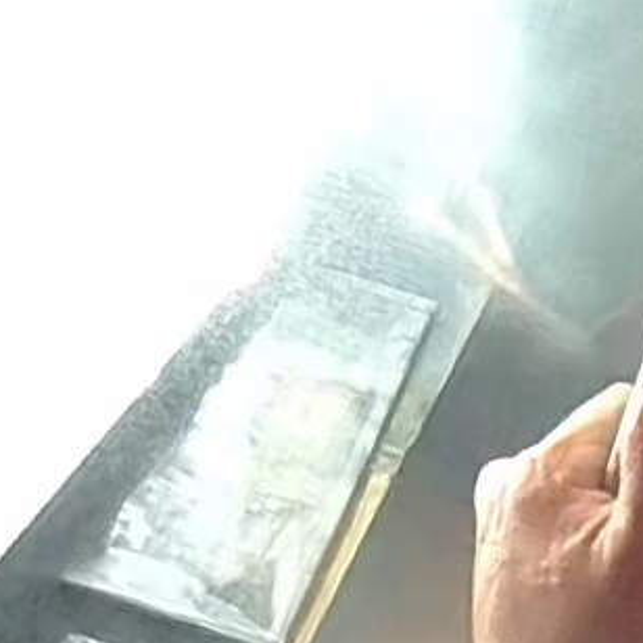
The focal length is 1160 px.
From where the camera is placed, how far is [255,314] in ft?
2.842

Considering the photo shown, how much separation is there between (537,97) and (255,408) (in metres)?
0.373

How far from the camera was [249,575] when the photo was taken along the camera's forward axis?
733 millimetres

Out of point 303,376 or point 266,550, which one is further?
point 303,376

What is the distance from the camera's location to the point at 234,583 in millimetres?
728

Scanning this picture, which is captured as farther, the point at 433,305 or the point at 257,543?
the point at 433,305

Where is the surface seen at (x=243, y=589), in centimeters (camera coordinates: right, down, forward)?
(-4.9, 16.7, 72.7)

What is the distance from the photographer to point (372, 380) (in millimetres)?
874

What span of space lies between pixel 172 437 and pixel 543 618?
1.433 feet

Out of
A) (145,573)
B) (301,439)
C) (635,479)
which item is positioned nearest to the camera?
(635,479)

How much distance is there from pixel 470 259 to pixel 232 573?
0.381 metres

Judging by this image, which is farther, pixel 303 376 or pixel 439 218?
pixel 439 218

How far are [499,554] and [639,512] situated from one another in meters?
0.055

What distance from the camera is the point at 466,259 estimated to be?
3.249 ft

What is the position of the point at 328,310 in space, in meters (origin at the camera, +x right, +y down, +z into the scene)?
(0.006, -0.009, 0.910)

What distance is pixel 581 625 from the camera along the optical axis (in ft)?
1.169

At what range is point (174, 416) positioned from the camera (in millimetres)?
770

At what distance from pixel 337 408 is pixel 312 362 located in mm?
43

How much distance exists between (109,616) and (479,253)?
0.456m

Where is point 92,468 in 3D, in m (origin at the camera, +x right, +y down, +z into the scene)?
(-0.142, 0.091, 0.726)

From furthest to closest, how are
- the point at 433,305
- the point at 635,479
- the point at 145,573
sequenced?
the point at 433,305 > the point at 145,573 > the point at 635,479

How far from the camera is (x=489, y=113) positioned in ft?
3.161

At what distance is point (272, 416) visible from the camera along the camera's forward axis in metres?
0.805
